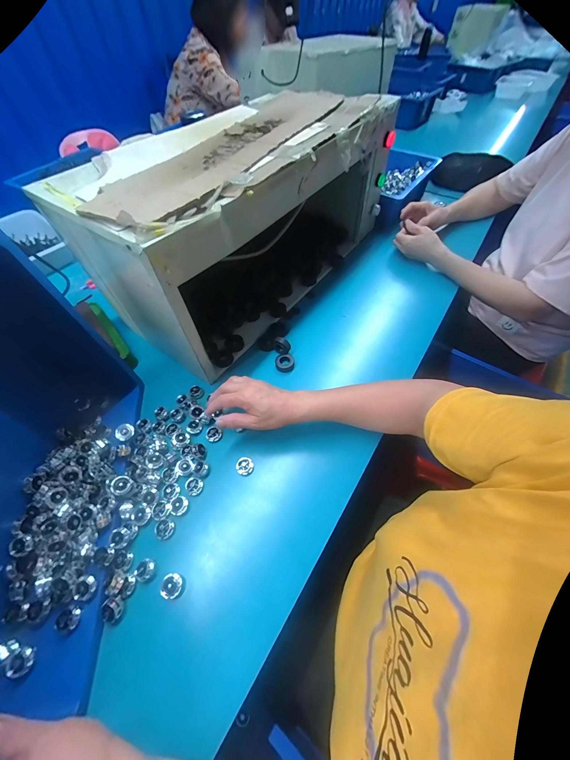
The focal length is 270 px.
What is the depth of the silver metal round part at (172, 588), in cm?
33.8
